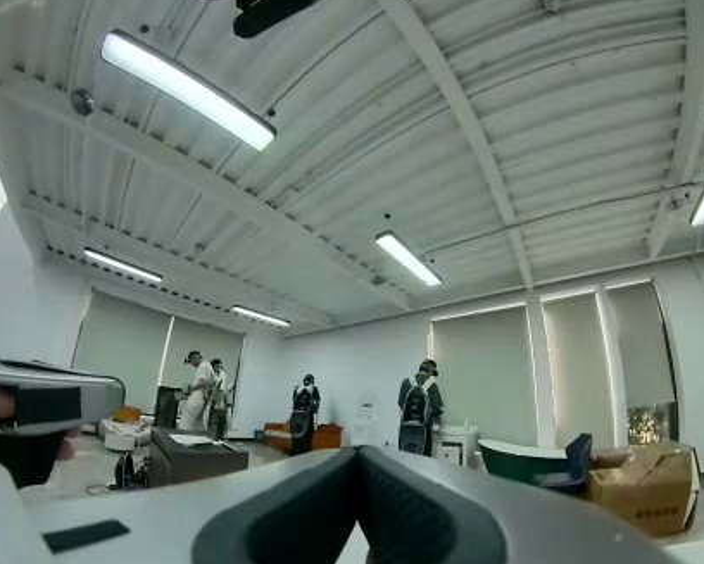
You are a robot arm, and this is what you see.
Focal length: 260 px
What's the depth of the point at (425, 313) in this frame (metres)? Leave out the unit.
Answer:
4.501
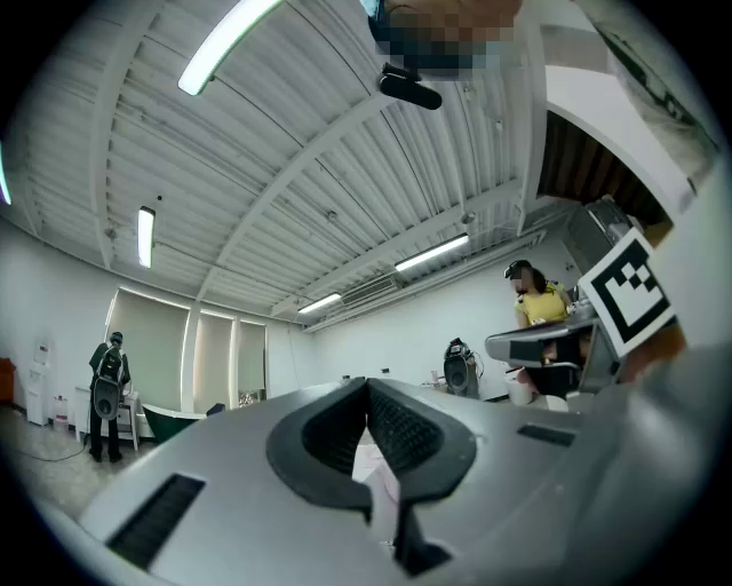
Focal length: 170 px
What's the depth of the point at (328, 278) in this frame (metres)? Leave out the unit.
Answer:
3.140
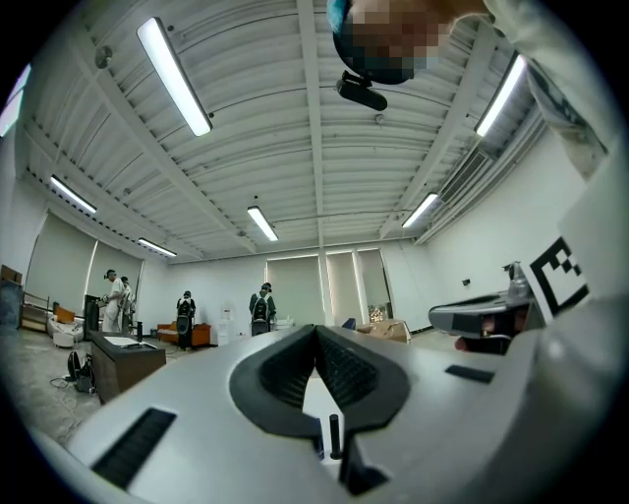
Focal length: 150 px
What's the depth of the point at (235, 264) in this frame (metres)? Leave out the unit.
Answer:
4.391
